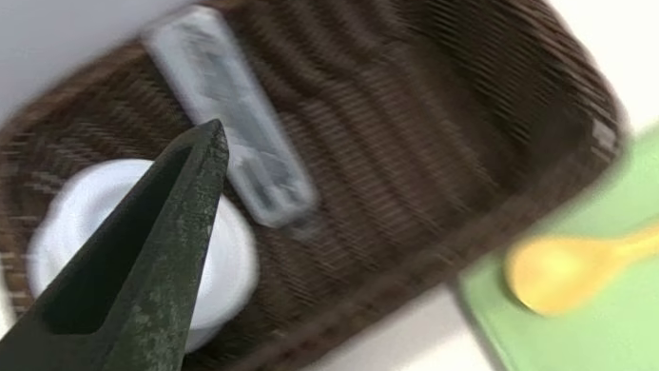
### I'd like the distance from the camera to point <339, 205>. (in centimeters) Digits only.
38.3

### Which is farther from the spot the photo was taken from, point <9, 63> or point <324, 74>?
point <324, 74>

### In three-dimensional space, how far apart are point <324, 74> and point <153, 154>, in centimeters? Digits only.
12.0

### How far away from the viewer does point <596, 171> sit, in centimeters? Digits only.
25.7

